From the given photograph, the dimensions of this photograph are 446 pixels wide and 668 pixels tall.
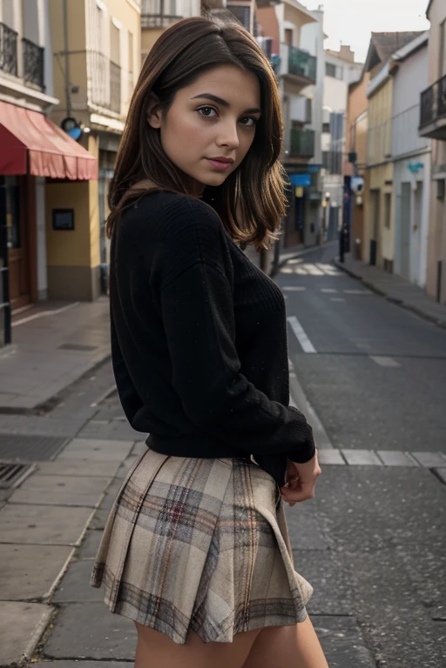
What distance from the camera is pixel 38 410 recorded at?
7863 mm

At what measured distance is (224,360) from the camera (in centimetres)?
152

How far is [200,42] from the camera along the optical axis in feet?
5.38

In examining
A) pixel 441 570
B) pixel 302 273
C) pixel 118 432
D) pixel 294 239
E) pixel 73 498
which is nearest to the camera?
pixel 441 570

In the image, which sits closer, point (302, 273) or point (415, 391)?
point (415, 391)

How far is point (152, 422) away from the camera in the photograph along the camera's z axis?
5.50ft

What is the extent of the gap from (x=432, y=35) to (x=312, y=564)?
918 inches

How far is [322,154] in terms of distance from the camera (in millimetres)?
69875

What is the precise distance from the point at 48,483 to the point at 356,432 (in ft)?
9.36

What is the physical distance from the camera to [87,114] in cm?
1802

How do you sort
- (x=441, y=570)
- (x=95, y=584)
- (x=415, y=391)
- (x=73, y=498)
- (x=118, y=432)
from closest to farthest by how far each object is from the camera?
(x=95, y=584) < (x=441, y=570) < (x=73, y=498) < (x=118, y=432) < (x=415, y=391)

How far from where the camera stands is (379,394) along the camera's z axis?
917 cm

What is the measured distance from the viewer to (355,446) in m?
6.80

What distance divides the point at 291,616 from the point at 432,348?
12.1 m

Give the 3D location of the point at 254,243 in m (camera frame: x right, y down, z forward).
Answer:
(0.07, -0.21, 2.01)

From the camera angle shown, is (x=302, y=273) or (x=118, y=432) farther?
(x=302, y=273)

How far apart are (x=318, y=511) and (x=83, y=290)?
13.8 meters

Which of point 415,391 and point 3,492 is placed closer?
point 3,492

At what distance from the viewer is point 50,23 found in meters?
17.1

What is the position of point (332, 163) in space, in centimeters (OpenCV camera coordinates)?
(888, -1391, 7231)

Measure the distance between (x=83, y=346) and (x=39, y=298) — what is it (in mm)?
6114

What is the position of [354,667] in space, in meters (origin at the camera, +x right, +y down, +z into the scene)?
(0.47, 1.19, 3.17)

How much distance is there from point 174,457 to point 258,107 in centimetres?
70
